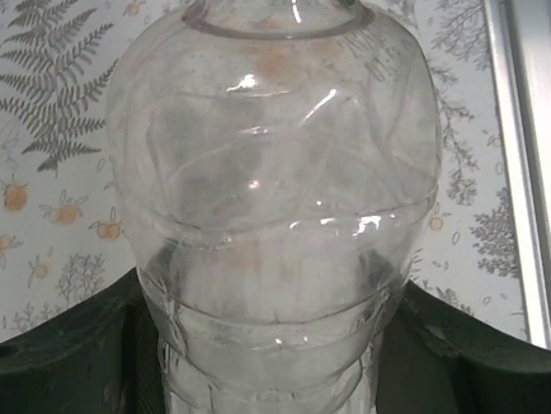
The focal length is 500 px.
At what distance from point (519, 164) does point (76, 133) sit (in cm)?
29.7

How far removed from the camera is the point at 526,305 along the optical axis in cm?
29.3

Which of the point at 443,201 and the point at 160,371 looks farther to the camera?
the point at 443,201

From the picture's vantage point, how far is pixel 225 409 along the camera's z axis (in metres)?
0.097

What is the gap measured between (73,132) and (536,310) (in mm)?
324

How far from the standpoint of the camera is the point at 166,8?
35.7 centimetres

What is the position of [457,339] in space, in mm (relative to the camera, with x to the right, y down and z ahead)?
(29, 21, 80)

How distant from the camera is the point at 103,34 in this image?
361mm

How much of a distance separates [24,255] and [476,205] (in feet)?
0.991

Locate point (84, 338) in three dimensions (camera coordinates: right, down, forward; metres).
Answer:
(-0.032, 0.022, 0.082)

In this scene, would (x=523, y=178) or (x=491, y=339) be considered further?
(x=523, y=178)

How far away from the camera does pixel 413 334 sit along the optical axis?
3.54 inches

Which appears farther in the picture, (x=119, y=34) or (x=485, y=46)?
(x=119, y=34)

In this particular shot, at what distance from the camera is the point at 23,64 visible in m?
0.367

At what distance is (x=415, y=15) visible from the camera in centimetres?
33.0

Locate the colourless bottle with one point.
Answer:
(271, 184)

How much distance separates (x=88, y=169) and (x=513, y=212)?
0.280 m

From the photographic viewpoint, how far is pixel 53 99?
1.175ft
